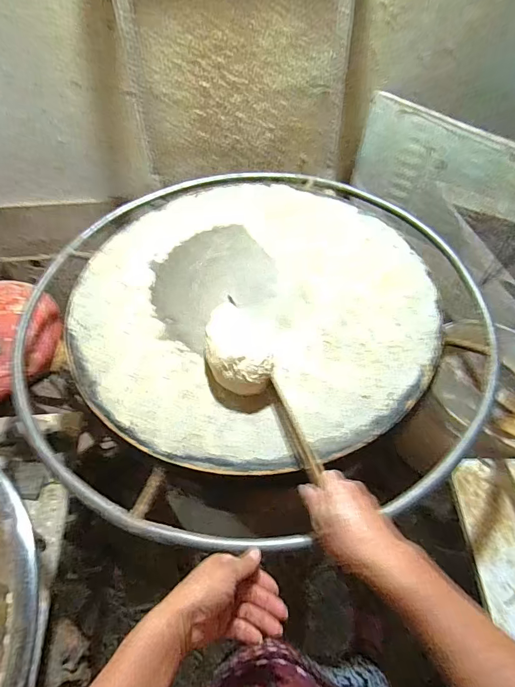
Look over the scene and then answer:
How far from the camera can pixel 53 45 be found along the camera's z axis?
0.820 metres

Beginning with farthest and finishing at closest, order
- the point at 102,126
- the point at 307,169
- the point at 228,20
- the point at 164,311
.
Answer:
the point at 307,169 → the point at 102,126 → the point at 228,20 → the point at 164,311

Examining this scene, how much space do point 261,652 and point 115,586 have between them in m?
0.770

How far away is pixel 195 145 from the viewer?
1.004m

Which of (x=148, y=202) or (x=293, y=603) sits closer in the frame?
(x=148, y=202)

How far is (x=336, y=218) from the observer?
2.670 feet

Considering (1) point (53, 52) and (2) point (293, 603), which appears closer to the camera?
(1) point (53, 52)

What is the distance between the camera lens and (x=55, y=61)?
0.847 m

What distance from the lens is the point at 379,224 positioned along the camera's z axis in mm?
810

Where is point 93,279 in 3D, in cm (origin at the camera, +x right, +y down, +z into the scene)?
(-30.8, -12.1, 73.5)

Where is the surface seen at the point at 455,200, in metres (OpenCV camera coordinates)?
(0.472, -0.342, 0.933)

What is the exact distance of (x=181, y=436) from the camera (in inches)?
21.59

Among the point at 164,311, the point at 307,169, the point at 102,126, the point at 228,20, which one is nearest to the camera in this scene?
the point at 164,311

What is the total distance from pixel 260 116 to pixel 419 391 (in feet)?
2.528

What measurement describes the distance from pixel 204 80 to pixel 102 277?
0.521 metres

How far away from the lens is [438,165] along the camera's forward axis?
3.015 ft

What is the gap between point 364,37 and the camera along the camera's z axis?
84.4 centimetres

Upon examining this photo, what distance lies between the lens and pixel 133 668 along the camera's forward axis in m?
0.333

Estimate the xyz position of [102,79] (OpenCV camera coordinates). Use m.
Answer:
(-0.346, -0.588, 0.871)

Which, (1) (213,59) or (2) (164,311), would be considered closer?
(2) (164,311)

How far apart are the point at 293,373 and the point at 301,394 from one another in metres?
0.036

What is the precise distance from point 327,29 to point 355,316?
0.661 m

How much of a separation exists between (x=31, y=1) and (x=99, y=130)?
0.253 meters
